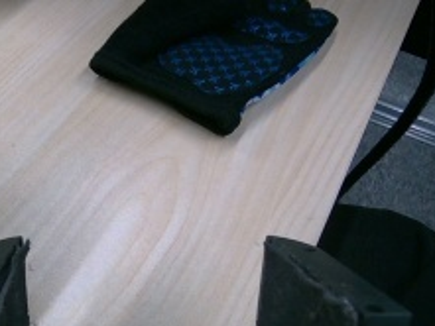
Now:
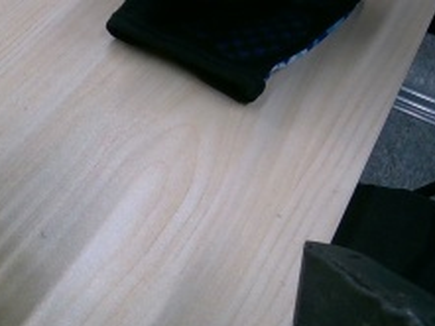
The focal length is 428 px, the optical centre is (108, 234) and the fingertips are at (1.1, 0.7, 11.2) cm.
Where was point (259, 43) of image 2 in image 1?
[233, 79]
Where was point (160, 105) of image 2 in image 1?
[141, 138]
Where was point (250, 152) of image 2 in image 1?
[228, 182]
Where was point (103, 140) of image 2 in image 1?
[87, 174]
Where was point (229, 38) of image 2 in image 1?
[206, 74]
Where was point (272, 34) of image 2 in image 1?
[246, 70]
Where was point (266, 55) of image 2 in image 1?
[241, 91]
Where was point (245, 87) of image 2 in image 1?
[221, 121]
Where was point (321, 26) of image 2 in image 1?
[293, 61]
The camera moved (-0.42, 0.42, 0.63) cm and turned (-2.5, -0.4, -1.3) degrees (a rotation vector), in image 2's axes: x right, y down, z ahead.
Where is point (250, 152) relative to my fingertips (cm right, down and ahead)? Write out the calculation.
Same point in image 1: (228, 182)
Lens distortion: small
With the camera's turn undone = (228, 182) rotated by (2.5, 0.4, 1.3) degrees = (233, 166)
Disparity in x = 233 - 250 = -17 px
Pixels from centre = 233 - 108 = 125 px
Depth = (focal length * move right - pixels from centre * move ahead) / disparity = (428 * (-0.42) - 125 * 0.63) / (-17) = (-179.76 - 78.75) / (-17) = -258.51 / (-17) = 15.2 cm
Right of the camera = (x - centre x) * depth / focal length = (250 - 108) * 15.2 / 428 = 5.0 cm
Down from the camera = (y - centre y) * depth / focal length = (152 - 234) * 15.2 / 428 = -2.9 cm
Offset = (right, down, depth) - fingertips = (5.0, -2.9, 15.2) - (1.1, 0.7, 11.2) = (3.9, -3.6, 4.0) cm
Would closing now pinch that exact spot? no
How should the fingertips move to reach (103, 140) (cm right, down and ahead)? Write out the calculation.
Same point in image 1: (87, 174)
Lens distortion: small
With the camera's turn undone = (87, 174) rotated by (2.5, 0.4, 1.3) degrees = (91, 154)
Disparity in y = 154 - 140 = 14 px
Pixels from centre = 154 - 234 = -80 px
Depth = (focal length * move down - pixels from centre * move ahead) / disparity = (428 * 0.42 - (-80) * 0.63) / 14 = (179.76 - (-50.4)) / 14 = 230.16 / 14 = 16.4 cm
Right of the camera = (x - centre x) * depth / focal length = (103 - 108) * 16.4 / 428 = -0.2 cm
Down from the camera = (y - centre y) * depth / focal length = (140 - 234) * 16.4 / 428 = -3.6 cm
Offset = (right, down, depth) - fingertips = (-0.2, -3.6, 16.4) - (1.1, 0.7, 11.2) = (-1.3, -4.3, 5.2) cm
Would closing now pinch that exact spot? no
